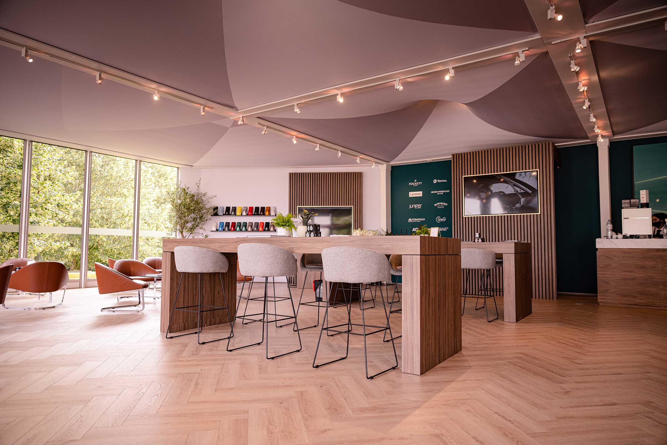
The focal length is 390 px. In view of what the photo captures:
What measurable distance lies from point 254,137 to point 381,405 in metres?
6.32

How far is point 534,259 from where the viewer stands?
7.65 m

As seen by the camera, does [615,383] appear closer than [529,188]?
Yes

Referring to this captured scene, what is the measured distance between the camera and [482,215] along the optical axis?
27.1 ft

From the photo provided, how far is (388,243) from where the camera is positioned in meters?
3.02

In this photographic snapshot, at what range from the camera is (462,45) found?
4.14 metres

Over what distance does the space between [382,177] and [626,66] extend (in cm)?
581

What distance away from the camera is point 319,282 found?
7.03 metres

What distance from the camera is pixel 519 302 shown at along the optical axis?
16.6 feet

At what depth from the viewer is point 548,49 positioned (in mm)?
4211

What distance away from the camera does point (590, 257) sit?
7.77 meters

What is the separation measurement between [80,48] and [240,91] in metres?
1.91

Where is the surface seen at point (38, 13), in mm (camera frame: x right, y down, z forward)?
(-2741, -1943, 3625)

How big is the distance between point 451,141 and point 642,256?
3.76 metres

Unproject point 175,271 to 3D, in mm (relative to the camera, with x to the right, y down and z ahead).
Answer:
(-1784, 556, 4398)

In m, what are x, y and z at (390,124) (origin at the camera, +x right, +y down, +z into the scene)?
(1.03, -1.77, 7.06)

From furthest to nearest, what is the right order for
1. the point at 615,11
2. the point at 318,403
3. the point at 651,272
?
1. the point at 651,272
2. the point at 615,11
3. the point at 318,403

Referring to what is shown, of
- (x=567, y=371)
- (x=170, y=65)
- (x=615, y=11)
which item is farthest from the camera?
(x=170, y=65)

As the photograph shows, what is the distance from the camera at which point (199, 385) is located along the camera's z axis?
8.64 feet

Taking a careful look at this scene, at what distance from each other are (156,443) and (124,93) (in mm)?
5080

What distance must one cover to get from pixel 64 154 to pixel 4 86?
3149 millimetres

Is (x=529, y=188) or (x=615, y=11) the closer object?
(x=615, y=11)

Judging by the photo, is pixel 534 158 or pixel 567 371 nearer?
pixel 567 371
